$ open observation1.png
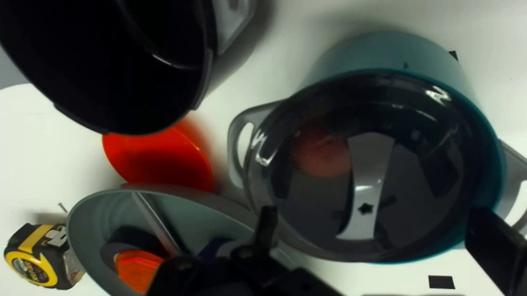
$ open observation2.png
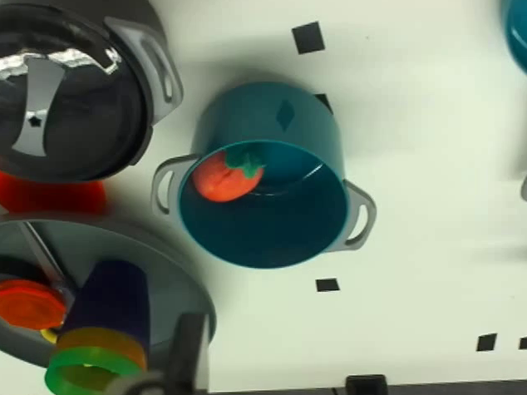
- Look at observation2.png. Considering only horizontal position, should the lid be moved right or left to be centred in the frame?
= right
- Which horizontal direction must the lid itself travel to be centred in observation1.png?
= left
